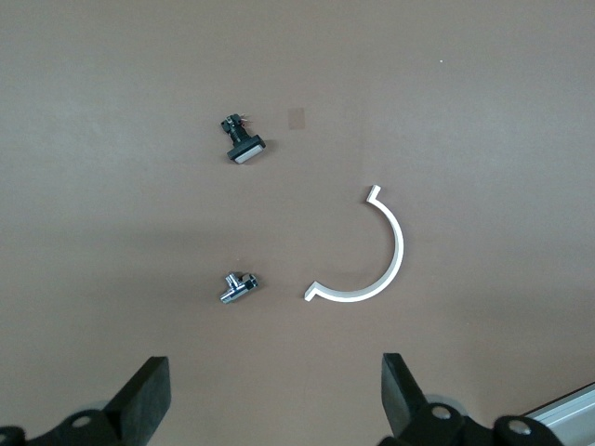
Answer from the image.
| depth reading for pixel (315,206) | 0.532 m |
| depth reading for pixel (243,255) | 0.546 m |
| depth reading for pixel (331,45) | 0.502 m |
| depth reading for pixel (399,214) | 0.527 m |
| depth reading for pixel (139,24) | 0.510 m |
| depth reading for pixel (319,278) | 0.545 m |
| lens-to-pixel (59,16) distance | 0.514 m |
